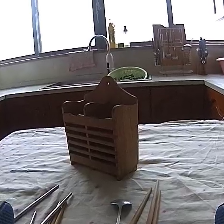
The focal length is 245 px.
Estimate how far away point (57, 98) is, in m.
1.639
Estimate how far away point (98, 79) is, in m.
2.036
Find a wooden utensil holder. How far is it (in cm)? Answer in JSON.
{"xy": [102, 134], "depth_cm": 44.6}
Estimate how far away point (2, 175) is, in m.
0.496
